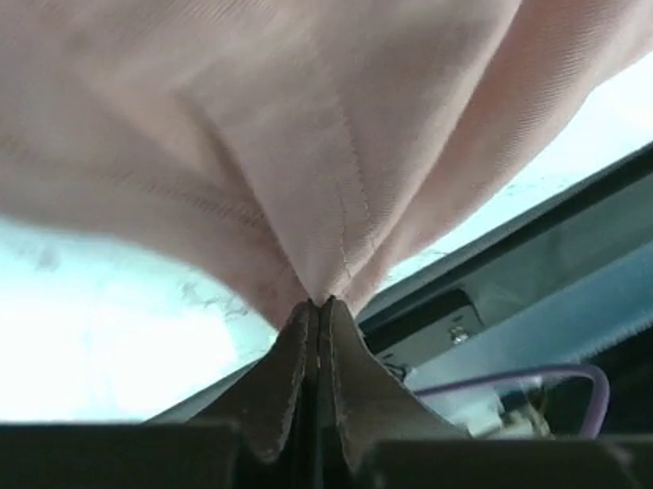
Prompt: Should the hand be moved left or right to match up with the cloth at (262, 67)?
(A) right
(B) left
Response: B

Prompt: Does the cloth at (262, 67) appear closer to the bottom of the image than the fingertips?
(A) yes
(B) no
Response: B

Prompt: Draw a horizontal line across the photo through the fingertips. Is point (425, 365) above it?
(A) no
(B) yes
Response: A

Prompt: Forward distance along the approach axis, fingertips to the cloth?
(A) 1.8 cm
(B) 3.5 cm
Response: A

